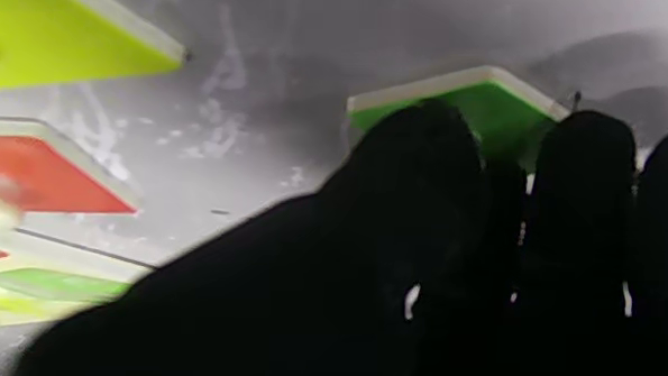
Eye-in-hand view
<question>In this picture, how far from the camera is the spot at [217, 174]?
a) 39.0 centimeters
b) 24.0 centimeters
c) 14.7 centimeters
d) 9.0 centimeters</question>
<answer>c) 14.7 centimeters</answer>
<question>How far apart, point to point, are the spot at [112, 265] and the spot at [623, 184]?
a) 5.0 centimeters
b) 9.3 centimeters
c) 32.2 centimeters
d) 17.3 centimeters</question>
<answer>d) 17.3 centimeters</answer>
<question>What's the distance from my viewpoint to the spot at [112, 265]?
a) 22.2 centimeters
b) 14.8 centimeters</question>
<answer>a) 22.2 centimeters</answer>
